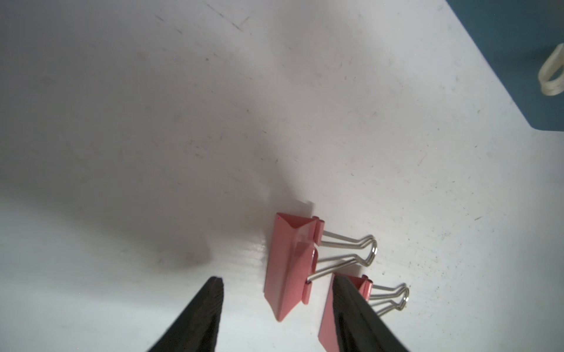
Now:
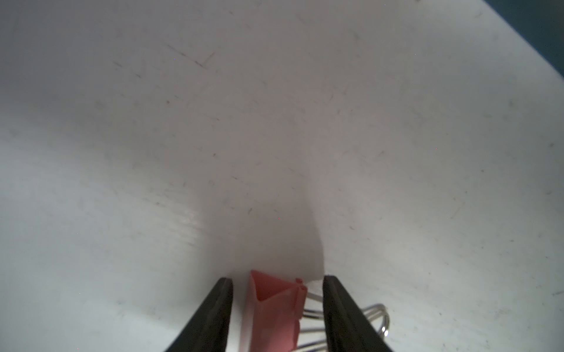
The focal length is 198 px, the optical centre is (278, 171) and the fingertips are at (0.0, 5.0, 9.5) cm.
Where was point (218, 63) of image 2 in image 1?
[252, 27]
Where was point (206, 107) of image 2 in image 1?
[241, 66]
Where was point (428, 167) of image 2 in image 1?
[404, 126]
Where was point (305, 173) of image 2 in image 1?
[320, 129]
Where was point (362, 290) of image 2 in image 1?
[358, 224]
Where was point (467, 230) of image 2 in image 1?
[427, 175]
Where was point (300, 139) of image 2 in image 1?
[316, 99]
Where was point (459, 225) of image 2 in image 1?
[422, 171]
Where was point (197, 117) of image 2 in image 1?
[234, 75]
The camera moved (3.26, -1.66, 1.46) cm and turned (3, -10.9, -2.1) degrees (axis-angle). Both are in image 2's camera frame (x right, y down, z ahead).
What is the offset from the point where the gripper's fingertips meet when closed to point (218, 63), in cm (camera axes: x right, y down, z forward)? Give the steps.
In image 1: (252, 27)
Lens distortion: small
With the camera's turn undone = (252, 27) rotated by (-3, 10.9, 2.1) degrees = (295, 43)
Parallax in x = 295 - 218 = 77 px
Pixels from centre = 295 - 278 = 17 px
Depth = (focal length · move right - pixels from centre · move ahead) / parallax = (198 · 3.26 - 17 · 1.46) / 77 = (645.48 - 24.82) / 77 = 620.66 / 77 = 8.1 cm
Right of the camera ≈ -2.5 cm
Down from the camera ≈ -4.1 cm
From the fingertips = (right, down, depth) - fingertips = (-2.5, -4.1, 8.1) - (0.0, 5.0, 9.5) = (-2.5, -9.1, -1.4) cm
Would the fingertips close on that exact spot? no
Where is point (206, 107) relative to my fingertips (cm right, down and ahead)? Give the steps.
In image 1: (241, 66)
Lens distortion: small
With the camera's turn undone = (241, 66) rotated by (-3, 10.9, 2.1) degrees = (283, 80)
Parallax in x = 283 - 206 = 77 px
Pixels from centre = 283 - 278 = 5 px
Depth = (focal length · move right - pixels from centre · move ahead) / parallax = (198 · 3.26 - 5 · 1.46) / 77 = (645.48 - 7.3) / 77 = 638.18 / 77 = 8.3 cm
Right of the camera ≈ -3.0 cm
Down from the camera ≈ -2.5 cm
From the fingertips = (right, down, depth) - fingertips = (-3.0, -2.5, 8.3) - (0.0, 5.0, 9.5) = (-3.0, -7.5, -1.2) cm
Would the fingertips close on that exact spot? no
